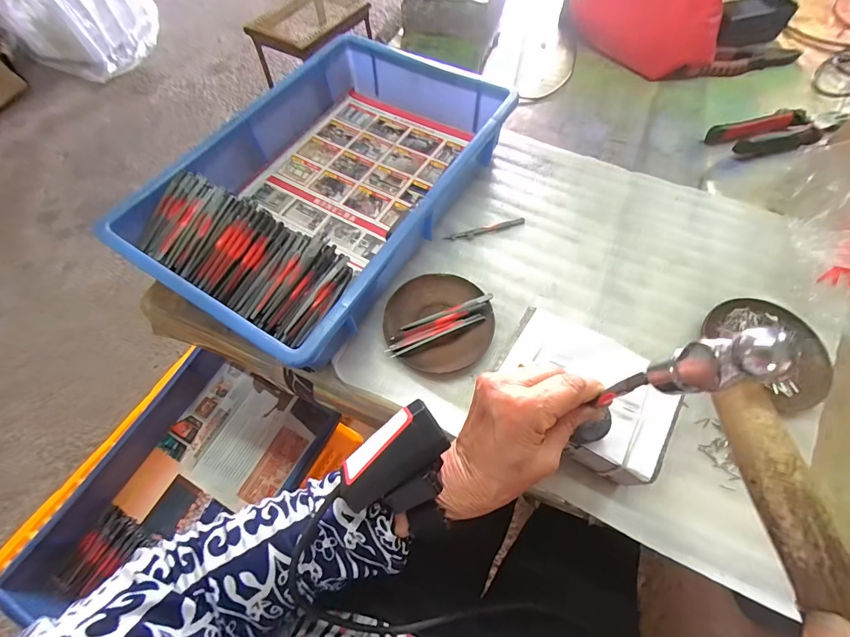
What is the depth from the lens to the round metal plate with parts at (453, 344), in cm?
39.5
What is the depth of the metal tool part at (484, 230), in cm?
45.8
